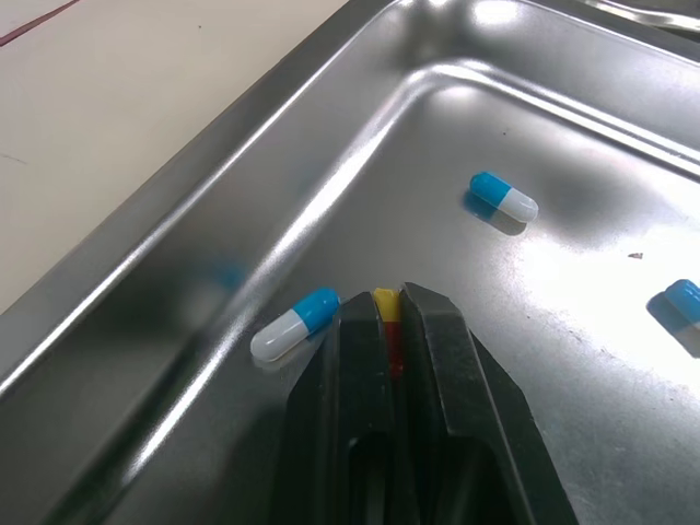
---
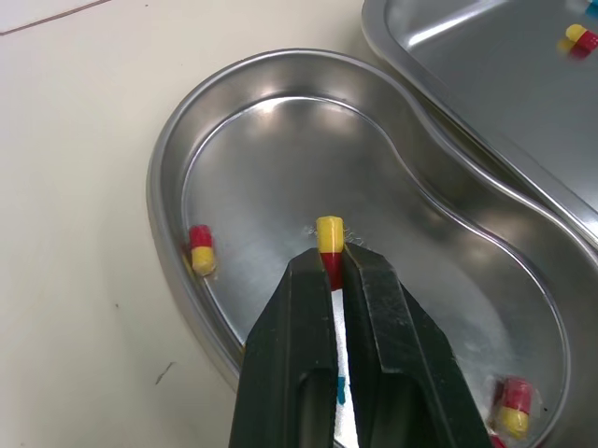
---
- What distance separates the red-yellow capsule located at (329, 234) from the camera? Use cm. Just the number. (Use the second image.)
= 9.8
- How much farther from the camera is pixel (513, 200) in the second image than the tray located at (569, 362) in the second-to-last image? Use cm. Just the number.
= 3.0
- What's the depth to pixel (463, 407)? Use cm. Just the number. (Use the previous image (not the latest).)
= 6.0
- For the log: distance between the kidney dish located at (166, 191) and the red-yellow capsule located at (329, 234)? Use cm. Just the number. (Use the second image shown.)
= 6.4
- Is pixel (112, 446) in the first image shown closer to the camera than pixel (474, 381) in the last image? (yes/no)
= Yes.
